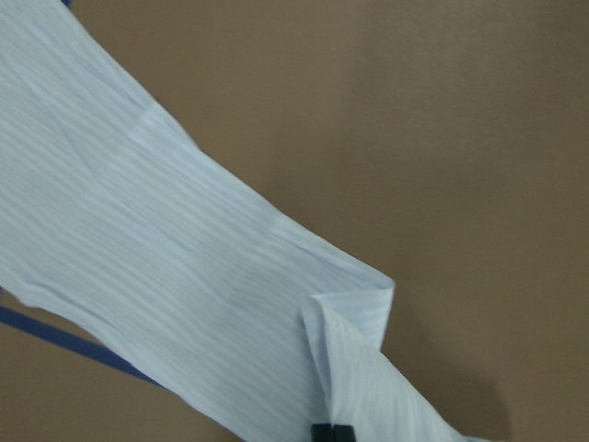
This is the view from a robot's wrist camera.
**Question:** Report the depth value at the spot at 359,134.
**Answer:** Around 21.9 centimetres

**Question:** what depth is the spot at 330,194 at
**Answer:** Around 22.2 centimetres

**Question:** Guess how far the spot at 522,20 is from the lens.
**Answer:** Around 20.5 centimetres

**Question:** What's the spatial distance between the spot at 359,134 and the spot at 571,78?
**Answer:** Around 10.3 centimetres

